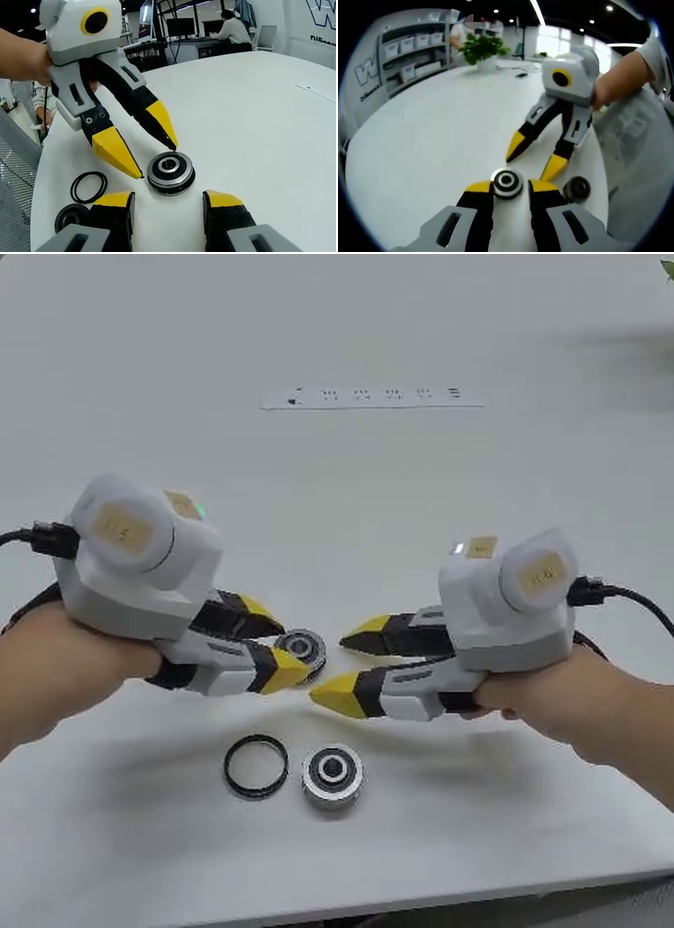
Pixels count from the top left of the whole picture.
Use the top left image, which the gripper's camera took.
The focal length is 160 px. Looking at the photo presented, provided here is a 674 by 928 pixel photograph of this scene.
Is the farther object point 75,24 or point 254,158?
point 254,158

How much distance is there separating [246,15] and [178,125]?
88.78 inches

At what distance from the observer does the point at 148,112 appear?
0.461 ft

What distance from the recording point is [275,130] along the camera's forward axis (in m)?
0.178

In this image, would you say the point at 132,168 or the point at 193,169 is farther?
the point at 193,169

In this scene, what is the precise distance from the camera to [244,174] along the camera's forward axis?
0.134 m

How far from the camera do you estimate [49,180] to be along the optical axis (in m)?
0.154

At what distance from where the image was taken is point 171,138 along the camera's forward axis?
5.63 inches

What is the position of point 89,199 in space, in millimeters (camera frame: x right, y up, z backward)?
(-80, -76, -132)

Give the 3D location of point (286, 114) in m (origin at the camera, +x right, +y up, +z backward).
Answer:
(0.195, 0.016, -0.202)

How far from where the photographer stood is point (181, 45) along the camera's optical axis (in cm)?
195.1

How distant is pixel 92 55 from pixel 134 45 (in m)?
0.566

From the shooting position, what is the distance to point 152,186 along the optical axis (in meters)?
0.141

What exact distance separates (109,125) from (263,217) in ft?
0.477

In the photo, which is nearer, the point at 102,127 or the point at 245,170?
the point at 102,127

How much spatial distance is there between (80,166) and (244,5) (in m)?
2.451

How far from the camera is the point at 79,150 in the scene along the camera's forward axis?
0.674 feet
